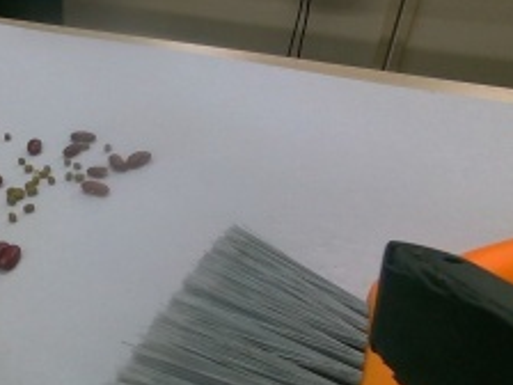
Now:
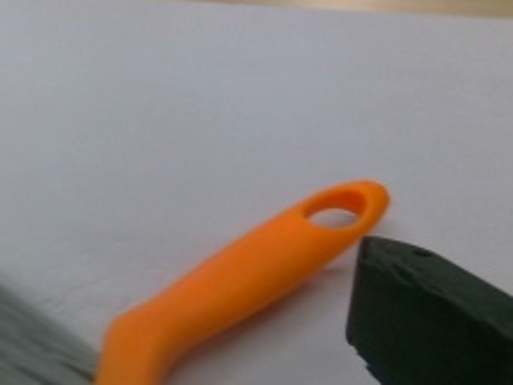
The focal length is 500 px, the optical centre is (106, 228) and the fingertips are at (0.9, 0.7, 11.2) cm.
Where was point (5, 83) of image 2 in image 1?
[228, 120]
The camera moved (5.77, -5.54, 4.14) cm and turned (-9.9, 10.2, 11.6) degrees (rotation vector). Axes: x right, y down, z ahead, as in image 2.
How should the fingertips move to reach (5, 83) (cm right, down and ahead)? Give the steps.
Match in image 1: (228, 120)
Lens distortion: small
Without the rotation = (228, 120) rotated by (9.9, -10.2, -11.6) degrees = (108, 15)
Parallax in x = 108 − 5 = 103 px
Pixels from centre = 108 − 106 = 2 px
Depth = (focal length × move right − pixels from centre × move ahead) ÷ parallax = (500 × 5.77 − 2 × 4.14) ÷ 103 = (2885 − 8.28) ÷ 103 = 2876.72 ÷ 103 = 27.9 cm
Right of the camera = (x − centre x) × depth ÷ focal length = (5 − 106) × 27.9 ÷ 500 = -5.6 cm
Down from the camera = (y − centre y) × depth ÷ focal length = (83 − 228) × 27.9 ÷ 500 = -8.1 cm
From the fingertips = (right, down, depth) − fingertips = (-5.6, -8.1, 27.9) − (0.9, 0.7, 11.2) = (-6.5, -8.8, 16.7) cm
Would closing now pinch that exact spot? no
